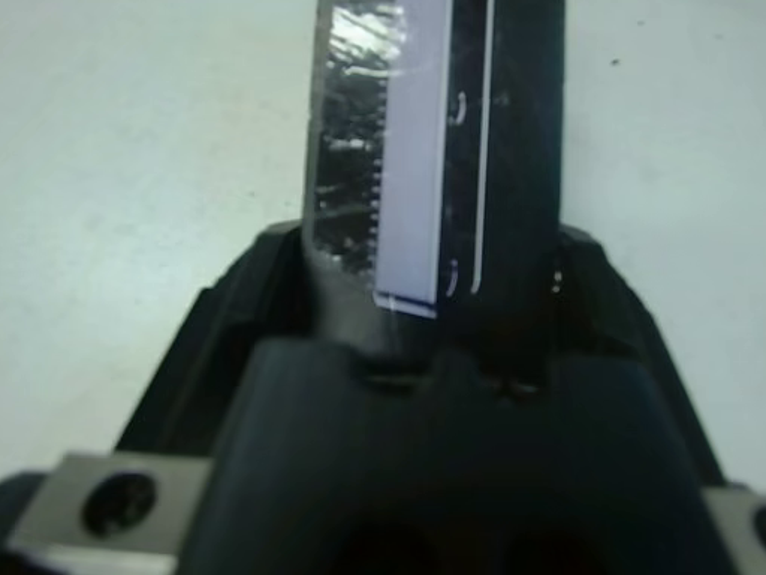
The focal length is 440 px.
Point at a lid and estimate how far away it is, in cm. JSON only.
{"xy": [430, 116], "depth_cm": 10.2}
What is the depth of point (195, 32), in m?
0.16
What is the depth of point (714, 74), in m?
0.19
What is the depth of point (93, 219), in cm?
13.3
